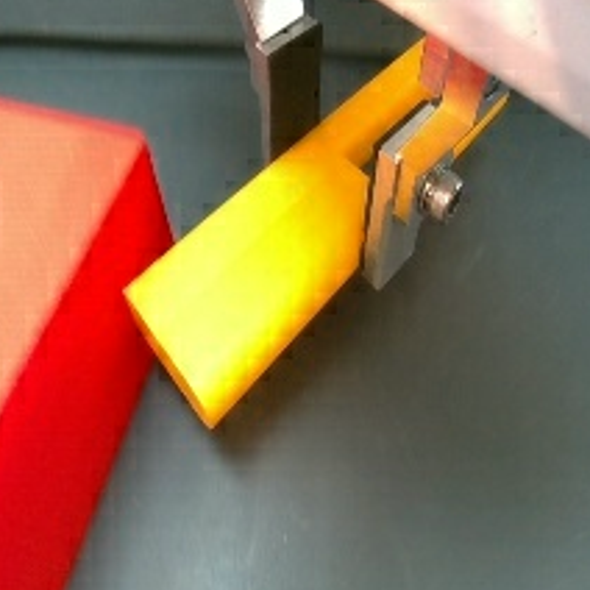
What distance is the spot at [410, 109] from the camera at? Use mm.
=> 172 millimeters
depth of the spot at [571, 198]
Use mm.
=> 177 millimeters
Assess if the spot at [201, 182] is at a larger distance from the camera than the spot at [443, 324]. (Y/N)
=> Y
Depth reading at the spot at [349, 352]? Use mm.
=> 148 millimeters
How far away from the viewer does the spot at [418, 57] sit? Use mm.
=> 184 millimeters
